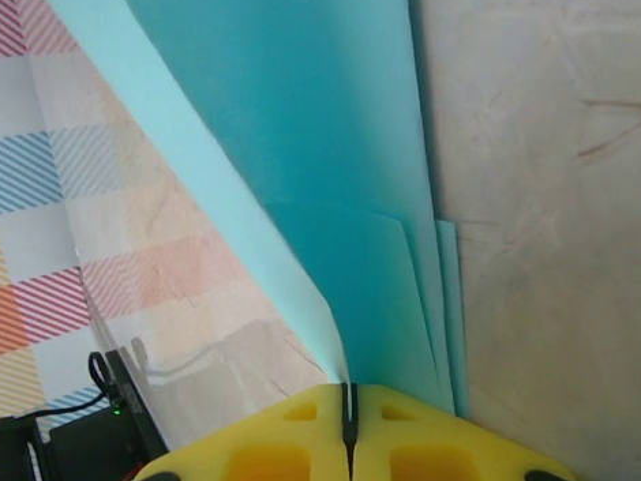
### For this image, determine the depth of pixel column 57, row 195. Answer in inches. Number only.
25.9

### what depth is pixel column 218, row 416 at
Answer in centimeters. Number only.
21.5

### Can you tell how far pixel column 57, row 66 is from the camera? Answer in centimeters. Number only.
37.3

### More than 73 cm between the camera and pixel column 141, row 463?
no

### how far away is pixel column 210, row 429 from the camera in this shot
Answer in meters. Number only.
0.238

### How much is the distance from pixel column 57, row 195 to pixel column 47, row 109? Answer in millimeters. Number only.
154

